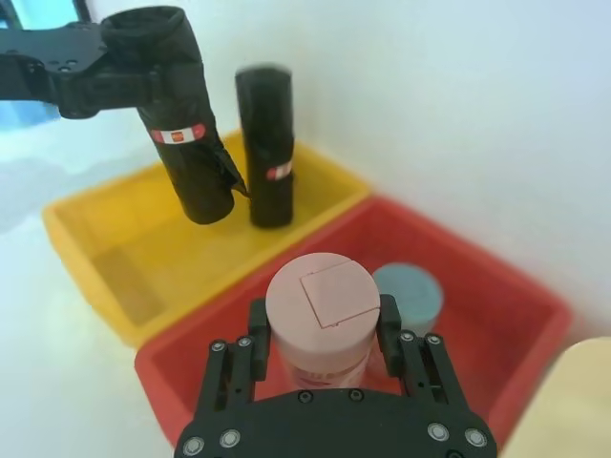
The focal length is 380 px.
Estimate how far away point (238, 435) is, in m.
0.094
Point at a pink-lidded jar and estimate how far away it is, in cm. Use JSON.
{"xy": [319, 305], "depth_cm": 15.2}
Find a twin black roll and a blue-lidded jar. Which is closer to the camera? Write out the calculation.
Twin black roll: pixel (266, 142), depth: about 32.9 cm
Blue-lidded jar: pixel (409, 296), depth: about 24.2 cm
Depths: 24.2 < 32.9
Closer: blue-lidded jar
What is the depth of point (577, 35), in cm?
20.8
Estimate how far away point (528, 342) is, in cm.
27.2
